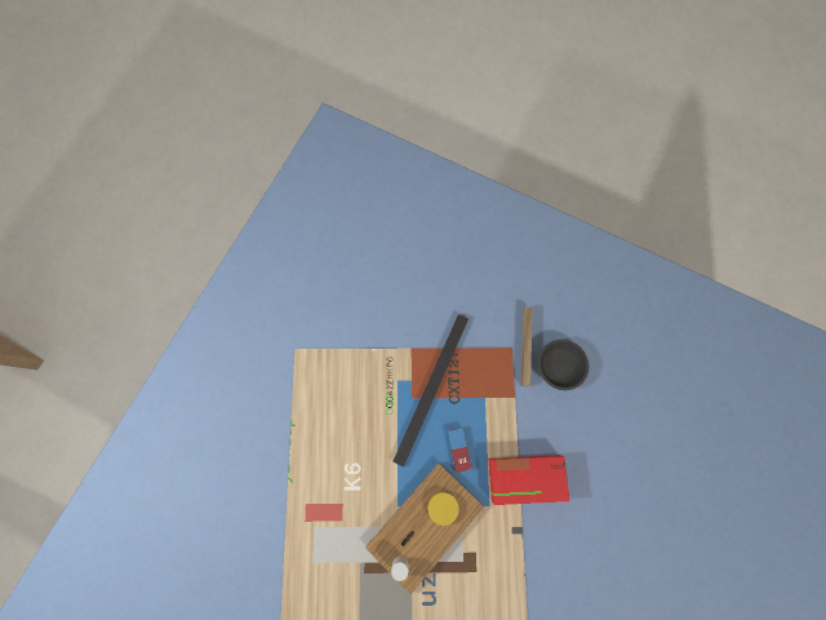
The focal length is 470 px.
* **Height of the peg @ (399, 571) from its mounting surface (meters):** 0.024
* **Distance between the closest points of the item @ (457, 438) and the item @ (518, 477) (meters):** 0.021
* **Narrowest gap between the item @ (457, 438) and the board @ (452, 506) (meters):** 0.006
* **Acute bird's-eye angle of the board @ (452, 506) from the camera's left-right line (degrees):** 47
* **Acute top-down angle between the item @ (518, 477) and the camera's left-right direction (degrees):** 3
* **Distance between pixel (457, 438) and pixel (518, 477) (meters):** 0.082
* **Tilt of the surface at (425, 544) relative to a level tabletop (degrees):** 0
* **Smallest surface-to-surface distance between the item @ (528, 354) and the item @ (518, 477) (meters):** 0.084
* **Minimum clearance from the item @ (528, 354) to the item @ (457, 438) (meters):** 0.091
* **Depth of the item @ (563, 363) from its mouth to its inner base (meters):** 0.011
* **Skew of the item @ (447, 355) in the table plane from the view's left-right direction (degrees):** 65
